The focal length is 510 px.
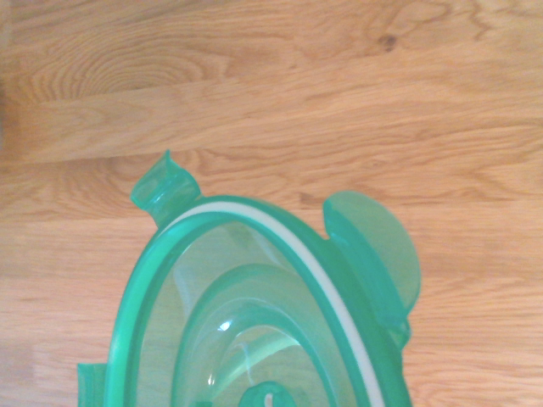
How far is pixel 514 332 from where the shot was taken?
33.2 cm

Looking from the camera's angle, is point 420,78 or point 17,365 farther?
point 17,365

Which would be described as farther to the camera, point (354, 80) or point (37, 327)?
point (37, 327)

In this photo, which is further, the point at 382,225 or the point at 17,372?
the point at 17,372

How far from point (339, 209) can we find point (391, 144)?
57 mm

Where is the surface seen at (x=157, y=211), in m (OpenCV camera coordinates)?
(-0.093, 0.010, 0.414)

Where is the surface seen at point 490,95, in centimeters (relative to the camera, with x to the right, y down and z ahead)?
(13.2, -6.3, 31.6)

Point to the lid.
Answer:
(254, 314)

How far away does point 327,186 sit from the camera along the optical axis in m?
0.36

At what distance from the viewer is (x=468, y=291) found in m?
0.34

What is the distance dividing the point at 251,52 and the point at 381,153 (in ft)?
0.38

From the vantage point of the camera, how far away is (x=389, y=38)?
0.33 meters

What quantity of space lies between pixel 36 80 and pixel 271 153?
22.5cm

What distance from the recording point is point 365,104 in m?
0.34

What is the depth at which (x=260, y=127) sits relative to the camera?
0.37 metres

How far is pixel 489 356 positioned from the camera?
0.34 meters

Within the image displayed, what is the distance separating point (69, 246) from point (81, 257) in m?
0.02

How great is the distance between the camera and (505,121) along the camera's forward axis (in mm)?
316
